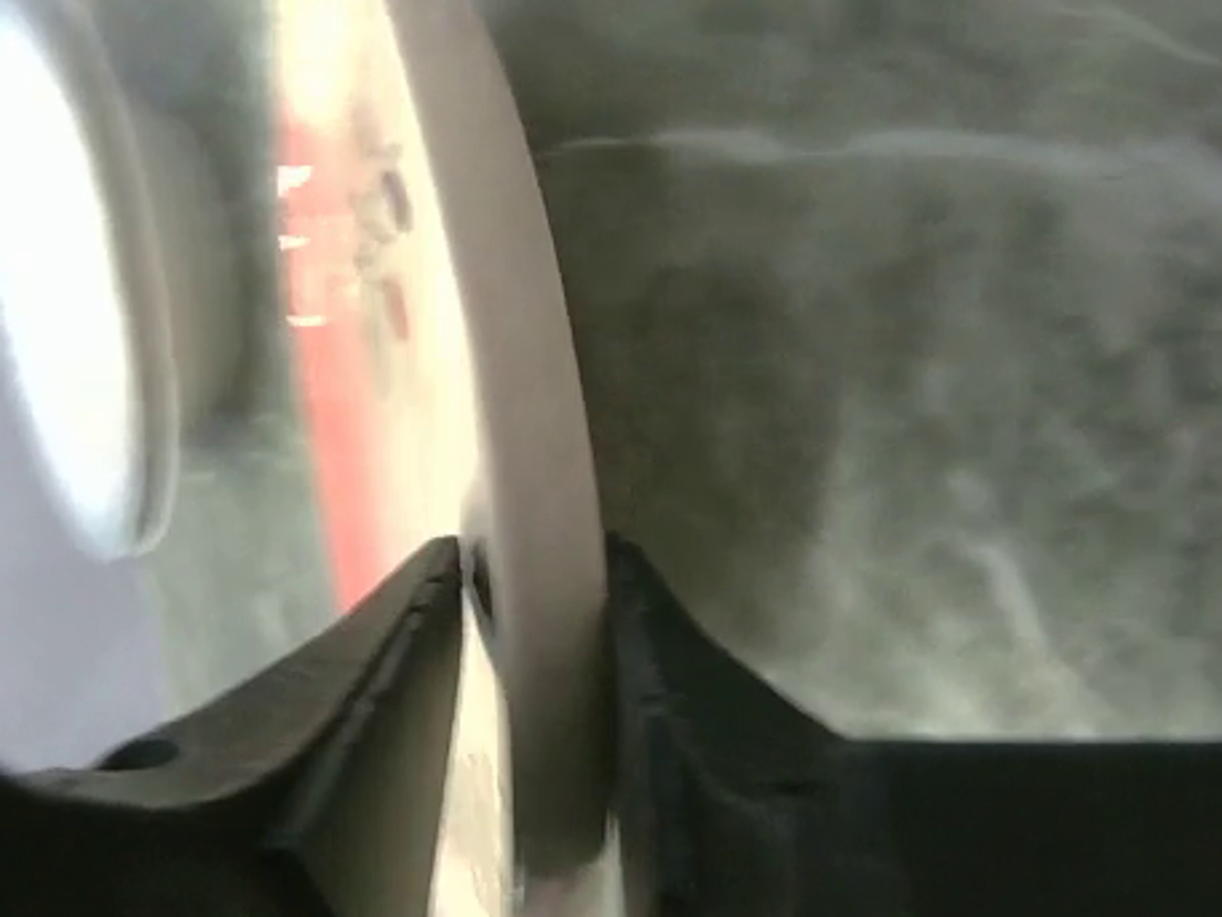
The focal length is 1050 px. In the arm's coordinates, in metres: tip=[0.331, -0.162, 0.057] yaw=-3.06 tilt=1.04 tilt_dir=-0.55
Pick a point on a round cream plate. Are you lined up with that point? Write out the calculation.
Round cream plate: at (405, 298)
Going straight down, the gripper lands at: (783, 490)
Gap right in the image ~ -0.086 m
Gap up in the image ~ 0.021 m
Image right, in the arm's axes = (cos(yaw), sin(yaw)) = (cos(-3.06), sin(-3.06)) = (-0.997, -0.082)
Image up, in the arm's axes = (-sin(yaw), cos(yaw)) = (0.082, -0.997)
Move = gap right * image right + gap up * image up = -0.086 * (-0.997, -0.082) + 0.021 * (0.082, -0.997) = (0.087, -0.014) m
Target = tip + move = (0.331, -0.162) + (0.087, -0.014) = (0.418, -0.176) m
Distance to move = sqrt(0.087**2 + (-0.014)**2) = 0.088 m
Lined up (within 0.02 m)? 0.088 >= 0.02, so no
